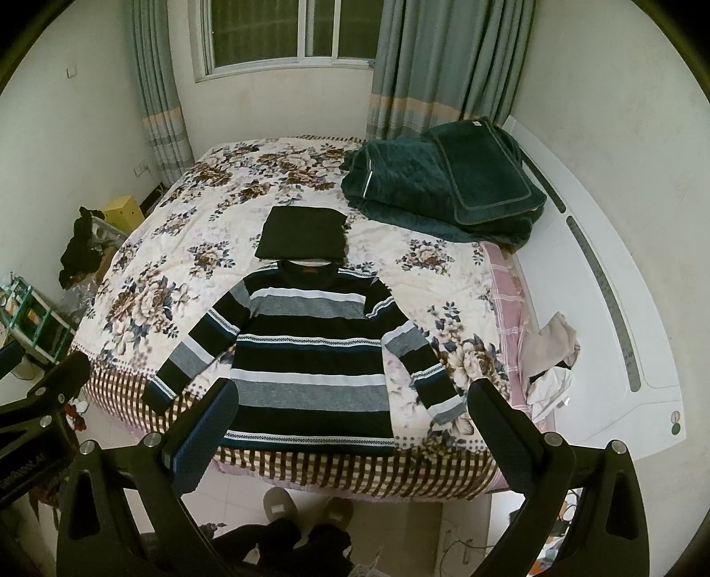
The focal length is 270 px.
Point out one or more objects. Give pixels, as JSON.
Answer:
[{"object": "white headboard", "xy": [599, 289]}]

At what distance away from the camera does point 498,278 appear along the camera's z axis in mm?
984

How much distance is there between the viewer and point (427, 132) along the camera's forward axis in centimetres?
118.6

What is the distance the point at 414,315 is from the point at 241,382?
56.4 centimetres

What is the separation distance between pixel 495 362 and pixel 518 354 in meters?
0.108

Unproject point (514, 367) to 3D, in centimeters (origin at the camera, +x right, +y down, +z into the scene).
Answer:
(52.3, 22.9, 76.8)

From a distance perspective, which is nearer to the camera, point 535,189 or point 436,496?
point 436,496

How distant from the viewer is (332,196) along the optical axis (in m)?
1.148

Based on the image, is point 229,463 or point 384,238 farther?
point 384,238

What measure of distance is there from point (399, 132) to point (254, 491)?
84.59 inches

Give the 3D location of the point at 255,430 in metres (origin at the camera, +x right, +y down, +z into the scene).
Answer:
(-0.261, 0.341, 0.606)

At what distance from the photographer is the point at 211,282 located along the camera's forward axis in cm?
85.7

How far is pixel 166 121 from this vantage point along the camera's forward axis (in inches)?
54.07

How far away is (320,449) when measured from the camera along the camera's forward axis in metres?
0.599

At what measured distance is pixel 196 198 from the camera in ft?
3.678

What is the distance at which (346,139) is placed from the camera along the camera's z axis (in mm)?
1480

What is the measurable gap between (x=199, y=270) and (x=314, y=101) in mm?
1365
